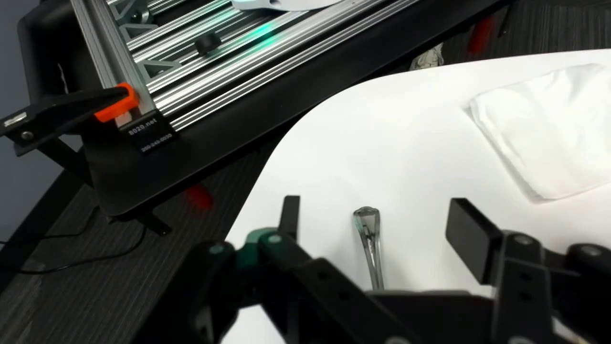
In the comparison between the spatula at (372, 246) and point (152, 241), the closer to the camera is the spatula at (372, 246).
Comparing how far point (431, 301) and point (103, 201) are from the camera, the farther is point (103, 201).
Depth-wise, of point (457, 176) and point (554, 259), the nearer is point (554, 259).
In camera coordinates, point (335, 67) has a depth of 36 cm.
The 3D distance between point (335, 67) and the spatula at (372, 246) comes to 19 cm.
